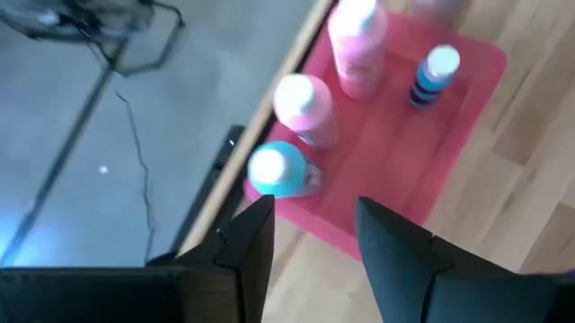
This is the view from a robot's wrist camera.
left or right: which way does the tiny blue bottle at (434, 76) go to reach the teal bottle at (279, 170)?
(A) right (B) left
B
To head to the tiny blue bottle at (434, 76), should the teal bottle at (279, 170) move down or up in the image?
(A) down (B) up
B
